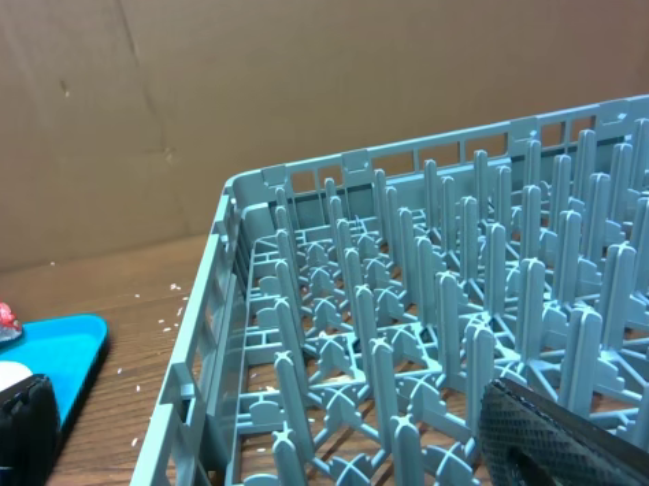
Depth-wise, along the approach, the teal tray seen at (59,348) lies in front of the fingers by 11.4 inches.
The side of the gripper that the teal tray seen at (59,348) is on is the left.
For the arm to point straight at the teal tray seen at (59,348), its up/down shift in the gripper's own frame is 8.6 inches down.
